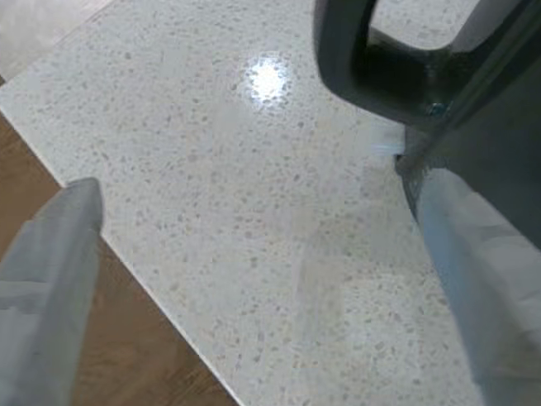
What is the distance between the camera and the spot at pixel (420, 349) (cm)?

27.4

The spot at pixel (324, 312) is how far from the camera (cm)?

27.9

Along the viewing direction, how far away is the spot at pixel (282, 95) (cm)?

31.4

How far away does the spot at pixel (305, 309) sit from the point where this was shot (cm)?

27.9

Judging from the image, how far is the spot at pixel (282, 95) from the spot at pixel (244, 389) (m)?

0.165

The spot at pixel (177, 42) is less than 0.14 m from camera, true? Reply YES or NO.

NO.

